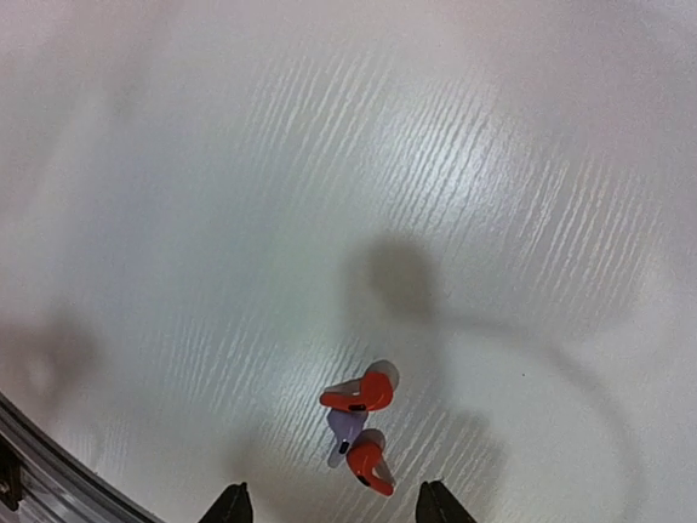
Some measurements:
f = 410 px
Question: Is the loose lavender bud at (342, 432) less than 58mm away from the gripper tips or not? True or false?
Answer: False

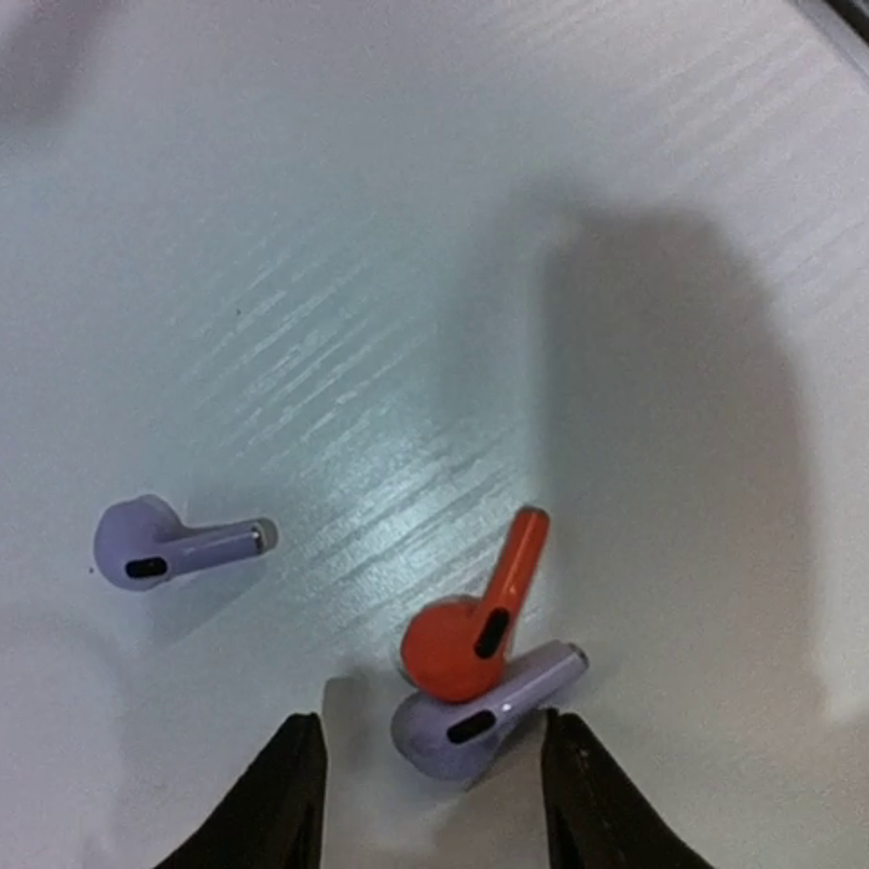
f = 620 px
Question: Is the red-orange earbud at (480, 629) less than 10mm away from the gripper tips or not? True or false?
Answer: False

